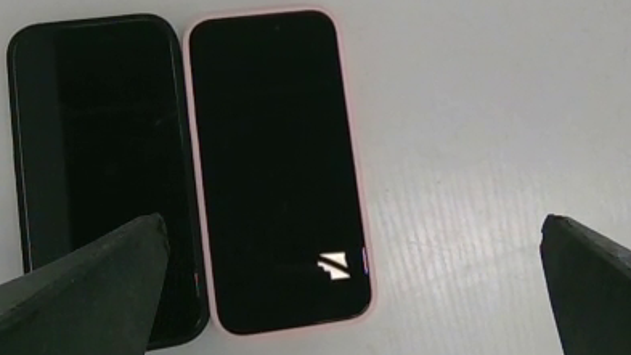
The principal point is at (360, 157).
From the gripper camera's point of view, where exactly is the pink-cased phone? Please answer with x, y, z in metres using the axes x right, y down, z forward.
(-0.043, -0.067, 0.298)

